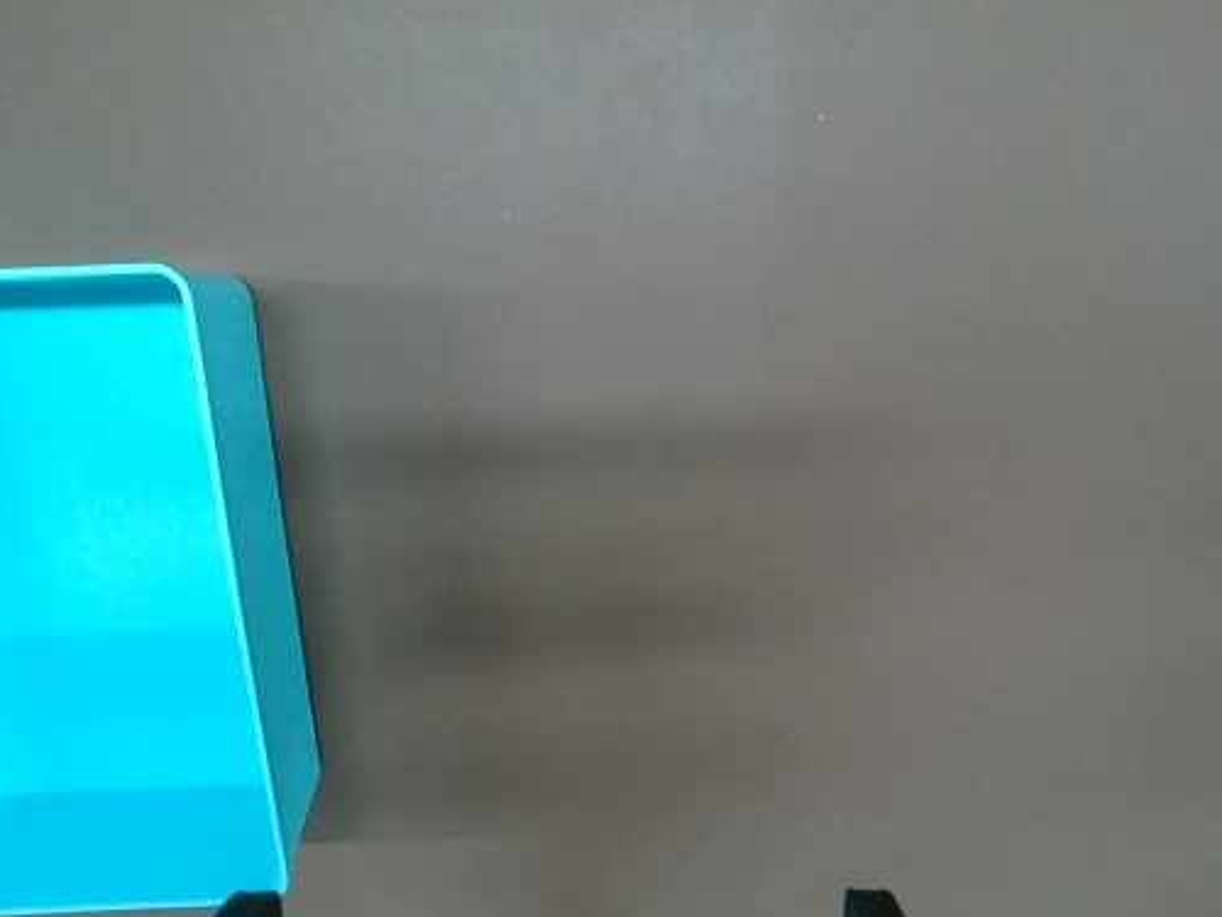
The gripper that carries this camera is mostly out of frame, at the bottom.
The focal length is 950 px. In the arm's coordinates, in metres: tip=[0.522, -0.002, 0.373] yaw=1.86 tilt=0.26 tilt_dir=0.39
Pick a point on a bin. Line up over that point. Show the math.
Bin: at (277, 639)
Going straight down, the gripper lands at: (585, 423)
Gap right in the picture ≈ -0.168 m
Gap up in the picture ≈ -0.102 m
Picture right, in the arm's axes = (cos(yaw), sin(yaw)) = (cos(1.86), sin(1.86)) = (-0.285, 0.958)
Picture up, in the arm's axes = (-sin(yaw), cos(yaw)) = (-0.958, -0.285)
Move = gap right * picture right + gap up * picture up = -0.168 * (-0.285, 0.958) + (-0.102) * (-0.958, -0.285) = (0.146, -0.132) m
New position = tip + move = (0.522, -0.002) + (0.146, -0.132) = (0.668, -0.134) m
Length of the move = sqrt(0.146^2 + (-0.132)^2) = 0.197 m
Lined up before moving (within 0.02 m)? 0.197 >= 0.02, so no
